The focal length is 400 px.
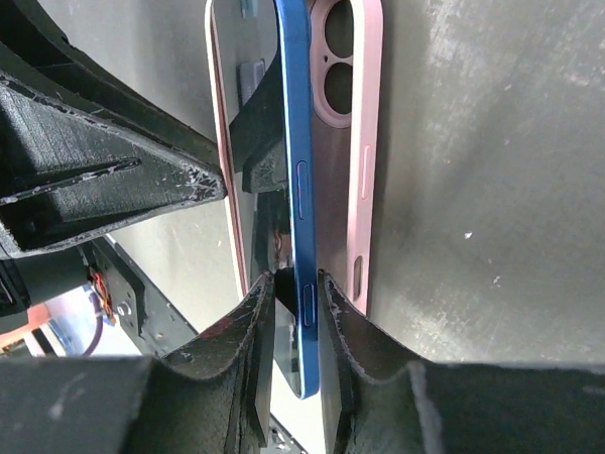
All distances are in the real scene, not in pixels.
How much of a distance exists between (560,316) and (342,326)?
0.066m

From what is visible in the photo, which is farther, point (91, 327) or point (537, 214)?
point (91, 327)

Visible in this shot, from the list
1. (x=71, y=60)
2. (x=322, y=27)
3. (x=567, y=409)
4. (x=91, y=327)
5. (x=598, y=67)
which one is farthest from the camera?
(x=91, y=327)

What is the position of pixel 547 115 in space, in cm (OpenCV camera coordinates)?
(6.0, -2.7, 9.5)

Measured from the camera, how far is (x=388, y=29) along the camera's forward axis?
114 mm

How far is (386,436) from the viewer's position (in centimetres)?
4.9

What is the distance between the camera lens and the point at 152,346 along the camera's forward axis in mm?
361

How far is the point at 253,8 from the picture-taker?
0.402 ft

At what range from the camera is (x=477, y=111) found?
4.15 inches

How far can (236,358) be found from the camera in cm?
7.3

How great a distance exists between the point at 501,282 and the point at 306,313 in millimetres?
64

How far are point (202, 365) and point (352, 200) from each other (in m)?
0.078

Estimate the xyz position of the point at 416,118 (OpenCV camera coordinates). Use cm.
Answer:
(3.4, -3.3, 11.8)

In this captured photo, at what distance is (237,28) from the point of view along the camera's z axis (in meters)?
0.135

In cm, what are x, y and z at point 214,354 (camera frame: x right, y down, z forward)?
(-1.7, 2.5, 7.6)

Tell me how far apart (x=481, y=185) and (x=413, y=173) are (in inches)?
0.84

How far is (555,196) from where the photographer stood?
100 millimetres

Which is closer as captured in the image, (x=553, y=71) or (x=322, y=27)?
(x=553, y=71)

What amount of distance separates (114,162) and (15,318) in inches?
10.10

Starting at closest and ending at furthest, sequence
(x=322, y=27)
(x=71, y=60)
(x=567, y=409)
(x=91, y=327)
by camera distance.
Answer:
(x=567, y=409)
(x=322, y=27)
(x=71, y=60)
(x=91, y=327)

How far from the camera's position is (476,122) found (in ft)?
0.350

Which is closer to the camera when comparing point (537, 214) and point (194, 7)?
point (537, 214)
